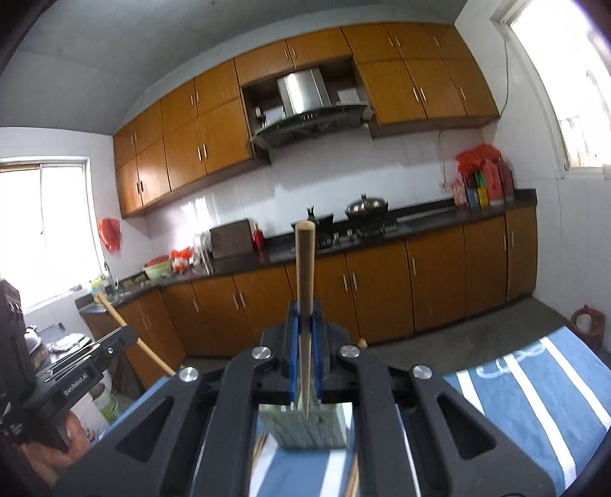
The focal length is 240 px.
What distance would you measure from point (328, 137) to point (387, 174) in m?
0.575

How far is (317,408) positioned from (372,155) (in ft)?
6.158

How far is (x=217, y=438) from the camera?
40mm

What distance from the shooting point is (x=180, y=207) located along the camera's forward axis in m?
2.155

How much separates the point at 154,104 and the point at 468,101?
8.996 ft

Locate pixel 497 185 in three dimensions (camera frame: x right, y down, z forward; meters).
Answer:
(1.452, -0.481, 1.271)

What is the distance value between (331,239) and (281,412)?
1.337 metres

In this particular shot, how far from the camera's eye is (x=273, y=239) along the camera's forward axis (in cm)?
201.5

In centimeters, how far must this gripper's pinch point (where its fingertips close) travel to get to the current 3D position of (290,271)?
134.5

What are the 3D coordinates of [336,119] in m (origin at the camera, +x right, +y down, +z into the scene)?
(0.228, -0.924, 1.489)

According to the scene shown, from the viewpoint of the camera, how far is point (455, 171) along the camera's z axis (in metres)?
1.657

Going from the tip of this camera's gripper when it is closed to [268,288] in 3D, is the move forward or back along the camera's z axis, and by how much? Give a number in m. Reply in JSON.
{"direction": "forward", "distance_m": 1.384}

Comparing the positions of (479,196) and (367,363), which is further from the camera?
(479,196)

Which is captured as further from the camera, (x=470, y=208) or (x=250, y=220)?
(x=250, y=220)

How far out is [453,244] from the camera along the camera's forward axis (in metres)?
1.264

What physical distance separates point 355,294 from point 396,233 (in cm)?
46.6

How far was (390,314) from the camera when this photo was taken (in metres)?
1.425

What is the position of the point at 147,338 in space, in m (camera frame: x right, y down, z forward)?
(-1.204, 0.686, 1.410)

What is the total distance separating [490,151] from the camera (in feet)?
4.462

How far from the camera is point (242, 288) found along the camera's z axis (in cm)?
154.5

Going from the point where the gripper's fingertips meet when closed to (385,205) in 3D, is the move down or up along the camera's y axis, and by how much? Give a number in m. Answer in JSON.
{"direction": "up", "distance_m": 0.335}

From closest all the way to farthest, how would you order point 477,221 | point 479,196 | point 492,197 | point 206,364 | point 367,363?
point 367,363
point 477,221
point 492,197
point 479,196
point 206,364

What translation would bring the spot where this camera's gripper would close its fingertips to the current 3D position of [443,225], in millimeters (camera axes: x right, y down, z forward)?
(854, -183, 1128)

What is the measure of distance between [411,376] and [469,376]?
497 mm

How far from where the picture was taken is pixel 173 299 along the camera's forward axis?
168.4 cm

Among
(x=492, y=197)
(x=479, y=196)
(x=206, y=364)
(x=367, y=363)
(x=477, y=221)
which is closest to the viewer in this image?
(x=367, y=363)

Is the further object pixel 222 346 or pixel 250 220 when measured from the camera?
pixel 250 220
